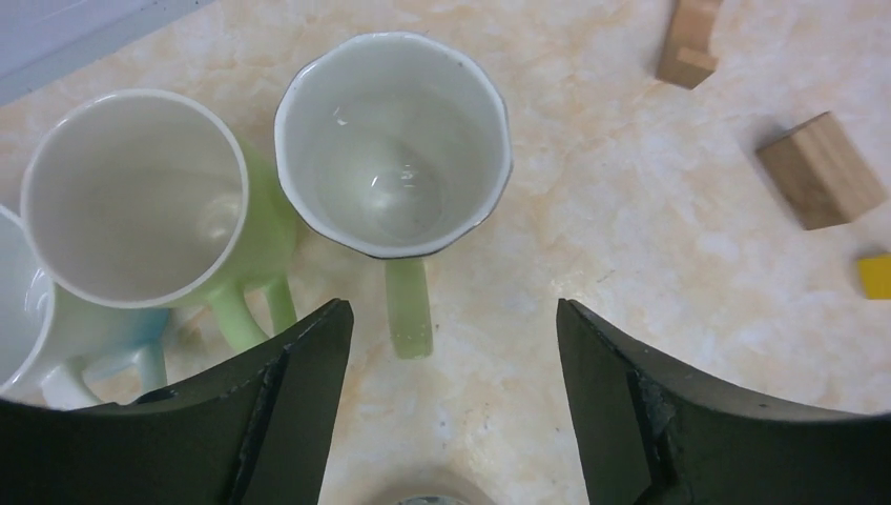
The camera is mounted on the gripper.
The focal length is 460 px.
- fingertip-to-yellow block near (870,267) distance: 0.281 metres
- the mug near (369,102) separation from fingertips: 0.091 metres
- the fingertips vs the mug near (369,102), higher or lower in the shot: lower
